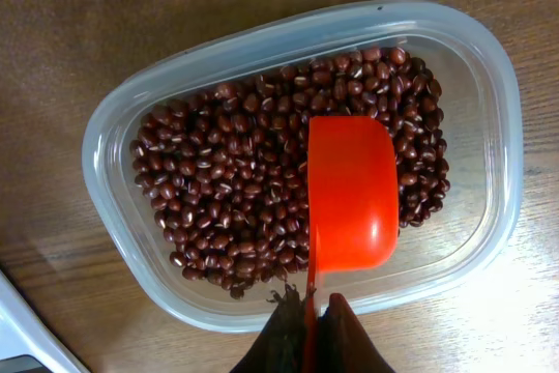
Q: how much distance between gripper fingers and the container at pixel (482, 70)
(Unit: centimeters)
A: 9 cm.
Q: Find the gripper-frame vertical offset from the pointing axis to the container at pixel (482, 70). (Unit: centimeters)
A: Up 6 cm.
